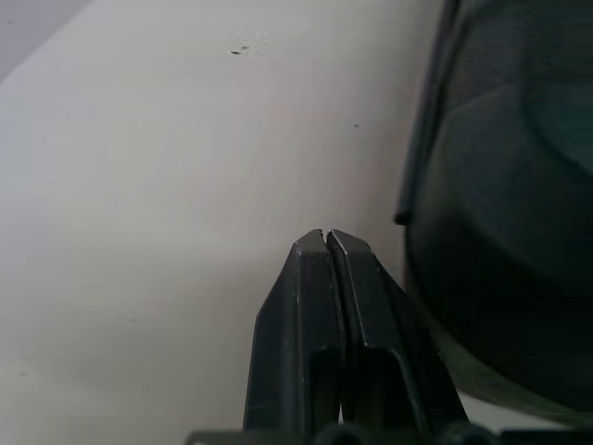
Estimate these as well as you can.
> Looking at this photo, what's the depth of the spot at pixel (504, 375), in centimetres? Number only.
6.8
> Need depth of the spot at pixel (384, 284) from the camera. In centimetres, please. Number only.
7.0
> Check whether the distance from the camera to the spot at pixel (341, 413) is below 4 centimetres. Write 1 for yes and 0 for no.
0
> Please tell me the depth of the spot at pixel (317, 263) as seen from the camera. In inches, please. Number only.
2.8
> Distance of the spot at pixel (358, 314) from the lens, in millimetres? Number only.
63
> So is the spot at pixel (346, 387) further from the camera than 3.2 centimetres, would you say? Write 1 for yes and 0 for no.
1
